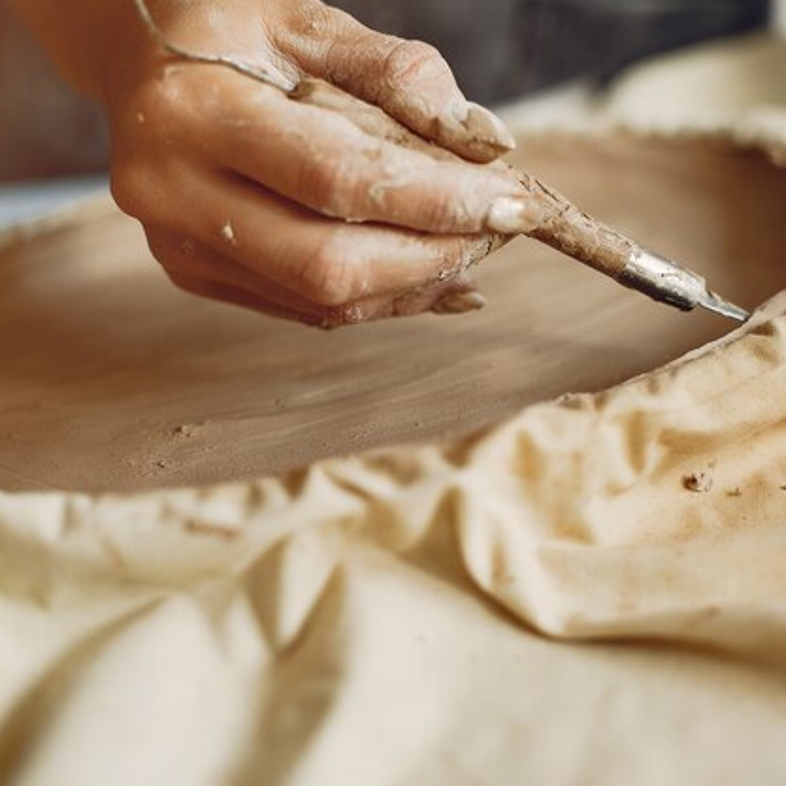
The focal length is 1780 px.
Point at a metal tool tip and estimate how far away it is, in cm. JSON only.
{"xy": [675, 285], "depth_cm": 44.4}
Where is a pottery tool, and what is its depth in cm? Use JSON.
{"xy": [551, 217], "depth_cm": 42.5}
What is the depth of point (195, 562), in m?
0.374
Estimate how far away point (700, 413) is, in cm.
40.9
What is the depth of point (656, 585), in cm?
38.6
